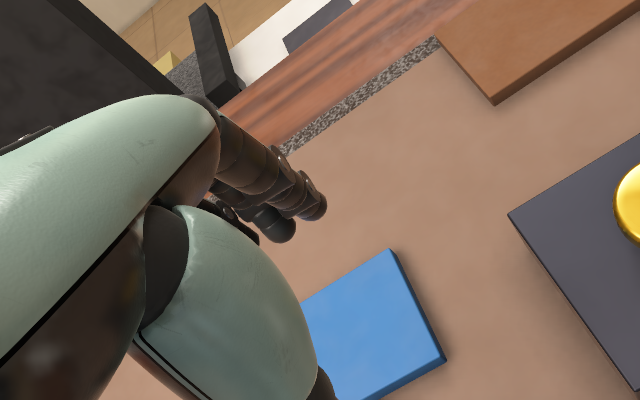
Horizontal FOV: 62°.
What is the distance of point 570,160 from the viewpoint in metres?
0.471

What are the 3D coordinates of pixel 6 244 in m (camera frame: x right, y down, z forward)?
(-0.038, 0.005, 0.064)

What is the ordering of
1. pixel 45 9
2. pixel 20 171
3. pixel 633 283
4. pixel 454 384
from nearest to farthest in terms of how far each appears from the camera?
pixel 20 171 < pixel 633 283 < pixel 454 384 < pixel 45 9

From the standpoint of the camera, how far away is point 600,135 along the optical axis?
1.532 feet

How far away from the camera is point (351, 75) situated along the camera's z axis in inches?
28.48

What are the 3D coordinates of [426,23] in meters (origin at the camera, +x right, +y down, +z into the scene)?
(0.140, -0.231, 0.692)

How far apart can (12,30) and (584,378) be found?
87.6 cm

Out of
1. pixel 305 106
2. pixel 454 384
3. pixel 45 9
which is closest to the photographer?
pixel 454 384

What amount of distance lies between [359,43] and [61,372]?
0.733 m

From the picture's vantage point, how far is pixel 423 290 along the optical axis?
0.486 meters

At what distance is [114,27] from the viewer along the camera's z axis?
3517 millimetres

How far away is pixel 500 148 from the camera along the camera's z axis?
20.36 inches

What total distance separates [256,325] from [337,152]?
555 mm

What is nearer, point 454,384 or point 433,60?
point 454,384

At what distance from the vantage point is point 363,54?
0.732m

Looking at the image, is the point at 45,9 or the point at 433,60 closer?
the point at 433,60

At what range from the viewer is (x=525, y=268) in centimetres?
44.4

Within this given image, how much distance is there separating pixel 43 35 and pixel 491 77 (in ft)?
2.235

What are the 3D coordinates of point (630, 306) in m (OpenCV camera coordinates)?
(0.196, 0.067, 0.333)

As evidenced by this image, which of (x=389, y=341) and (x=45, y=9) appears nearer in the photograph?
(x=389, y=341)

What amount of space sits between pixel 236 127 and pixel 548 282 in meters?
0.358

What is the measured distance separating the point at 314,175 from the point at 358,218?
10.0cm

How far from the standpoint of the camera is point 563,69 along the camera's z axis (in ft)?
1.715
